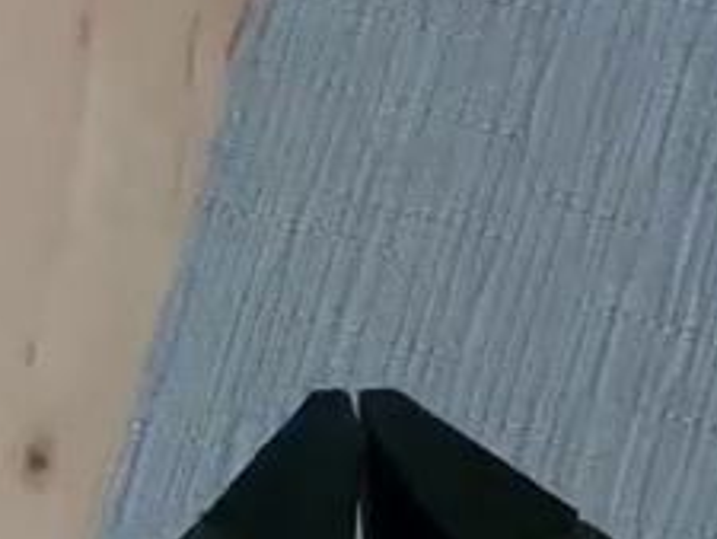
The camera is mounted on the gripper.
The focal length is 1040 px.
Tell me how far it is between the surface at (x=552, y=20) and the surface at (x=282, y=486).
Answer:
20.1 centimetres.
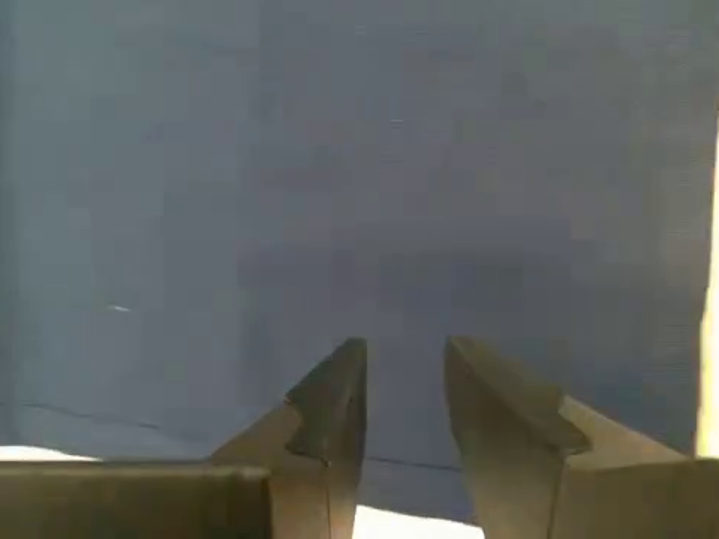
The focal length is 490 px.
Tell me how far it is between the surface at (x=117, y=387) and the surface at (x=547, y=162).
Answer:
15.4 centimetres.
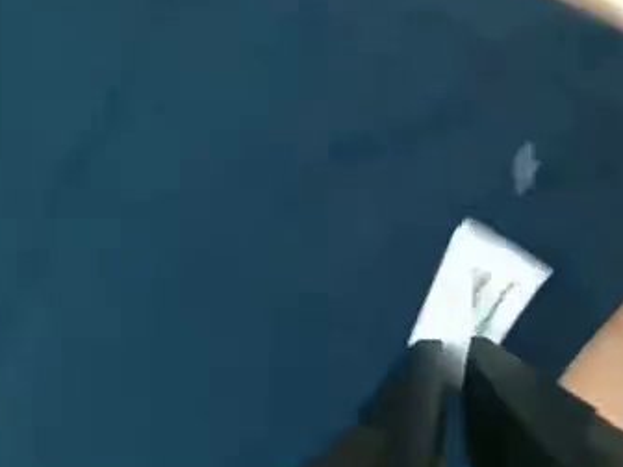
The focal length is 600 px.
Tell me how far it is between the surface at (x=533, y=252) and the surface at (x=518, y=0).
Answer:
4.7 centimetres.
